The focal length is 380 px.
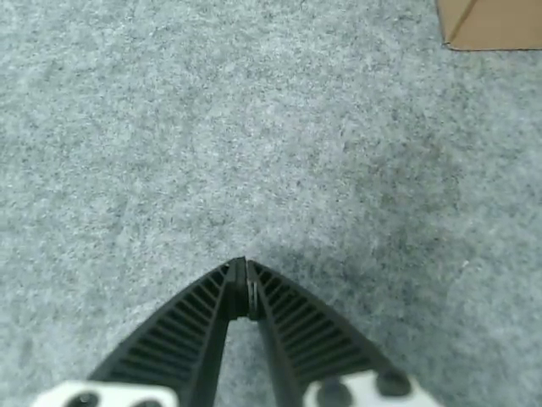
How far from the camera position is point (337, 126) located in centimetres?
18.2

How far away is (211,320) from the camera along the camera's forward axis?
0.326ft

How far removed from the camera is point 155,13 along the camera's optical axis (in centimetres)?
20.5

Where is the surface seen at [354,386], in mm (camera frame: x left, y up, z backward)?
(-16, -35, -74)

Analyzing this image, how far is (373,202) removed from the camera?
0.170 m

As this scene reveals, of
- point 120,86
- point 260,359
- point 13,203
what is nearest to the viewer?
point 260,359

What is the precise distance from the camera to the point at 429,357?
149mm

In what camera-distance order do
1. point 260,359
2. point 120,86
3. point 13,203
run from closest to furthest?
1. point 260,359
2. point 13,203
3. point 120,86

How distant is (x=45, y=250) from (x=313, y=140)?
127mm

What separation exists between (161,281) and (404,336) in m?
0.100

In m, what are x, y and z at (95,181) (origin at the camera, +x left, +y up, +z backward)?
(0.078, 0.010, -0.173)

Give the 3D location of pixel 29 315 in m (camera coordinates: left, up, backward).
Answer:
(0.096, -0.044, -0.153)

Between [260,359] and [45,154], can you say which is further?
[45,154]

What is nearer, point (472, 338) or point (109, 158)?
point (472, 338)

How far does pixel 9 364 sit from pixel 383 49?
0.717ft

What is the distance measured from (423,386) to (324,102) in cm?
13.0

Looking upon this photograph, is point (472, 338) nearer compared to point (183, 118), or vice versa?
point (472, 338)

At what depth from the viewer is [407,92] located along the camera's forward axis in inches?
7.45

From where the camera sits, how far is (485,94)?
0.189 metres

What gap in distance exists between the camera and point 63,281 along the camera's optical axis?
15.7 cm

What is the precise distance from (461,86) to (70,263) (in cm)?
19.9

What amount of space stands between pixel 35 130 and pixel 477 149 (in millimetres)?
207

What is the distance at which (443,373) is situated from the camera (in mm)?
147
